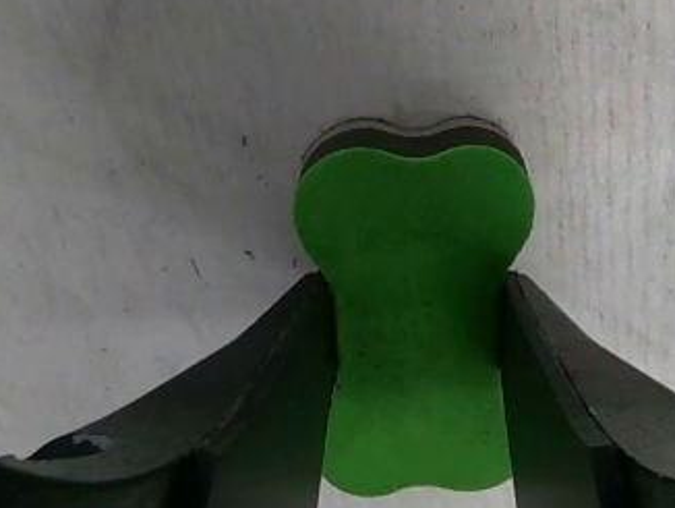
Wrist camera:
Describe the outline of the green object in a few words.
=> Bone-like, with a narrower middle
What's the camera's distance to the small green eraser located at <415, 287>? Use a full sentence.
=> The scene depth at the small green eraser located at <415, 287> is 0.135 metres.
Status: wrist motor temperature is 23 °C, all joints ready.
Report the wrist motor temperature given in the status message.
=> 23 °C
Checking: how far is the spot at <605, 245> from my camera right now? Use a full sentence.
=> Measured from the camera, the spot at <605, 245> is 0.150 metres away.
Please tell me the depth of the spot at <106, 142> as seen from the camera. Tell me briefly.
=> The depth of the spot at <106, 142> is 0.146 metres.
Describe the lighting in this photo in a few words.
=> Dim and somewhat uneven
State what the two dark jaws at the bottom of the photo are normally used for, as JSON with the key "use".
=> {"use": "gripping and holding objects"}
